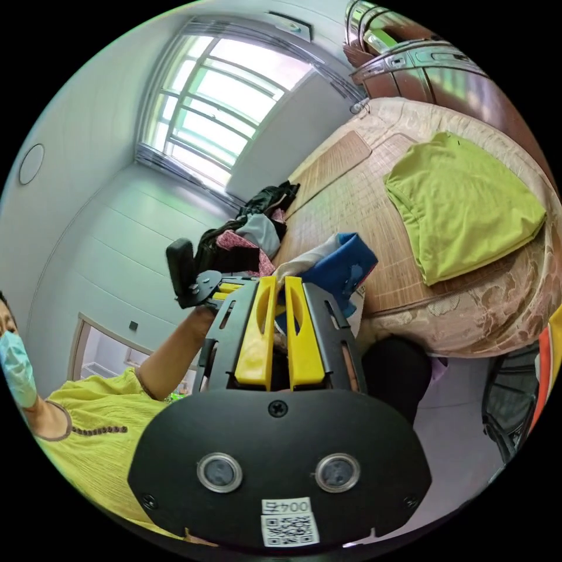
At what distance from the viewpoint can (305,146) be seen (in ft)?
5.92

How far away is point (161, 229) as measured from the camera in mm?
2211

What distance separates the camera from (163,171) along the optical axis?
2.23m

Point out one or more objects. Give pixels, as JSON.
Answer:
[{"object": "window", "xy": [225, 125]}, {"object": "shirt", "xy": [327, 263]}]

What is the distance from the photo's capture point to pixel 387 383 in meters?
0.26

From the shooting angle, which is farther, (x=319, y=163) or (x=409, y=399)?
(x=319, y=163)

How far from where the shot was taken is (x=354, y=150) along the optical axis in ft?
2.44

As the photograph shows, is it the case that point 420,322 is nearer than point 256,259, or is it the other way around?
point 420,322

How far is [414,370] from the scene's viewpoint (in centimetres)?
24.0

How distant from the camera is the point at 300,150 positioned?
1.88 m

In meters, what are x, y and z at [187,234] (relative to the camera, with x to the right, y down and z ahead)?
(-1.607, -0.871, 2.459)

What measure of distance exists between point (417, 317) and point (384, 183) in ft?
1.44

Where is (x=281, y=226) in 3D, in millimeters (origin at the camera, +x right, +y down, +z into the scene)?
(-2, -391, 1043)

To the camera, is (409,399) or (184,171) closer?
(409,399)

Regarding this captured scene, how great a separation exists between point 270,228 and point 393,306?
2.925 ft

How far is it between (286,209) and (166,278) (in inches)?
80.81

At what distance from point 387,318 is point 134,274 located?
2.85 metres

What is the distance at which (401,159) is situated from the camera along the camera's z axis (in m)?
0.34
